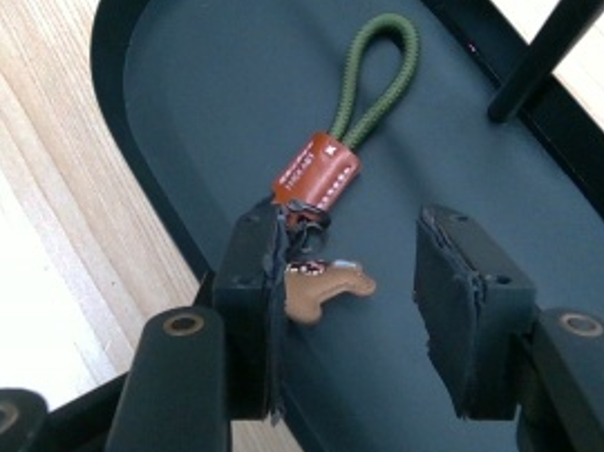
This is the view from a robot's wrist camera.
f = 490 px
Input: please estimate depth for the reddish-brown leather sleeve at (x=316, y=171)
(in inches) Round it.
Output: 8in
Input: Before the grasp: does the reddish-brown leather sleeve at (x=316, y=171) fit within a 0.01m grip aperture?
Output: no
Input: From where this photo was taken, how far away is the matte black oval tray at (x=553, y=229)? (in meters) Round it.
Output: 0.20m
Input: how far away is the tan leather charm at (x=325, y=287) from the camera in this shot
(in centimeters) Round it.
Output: 19cm
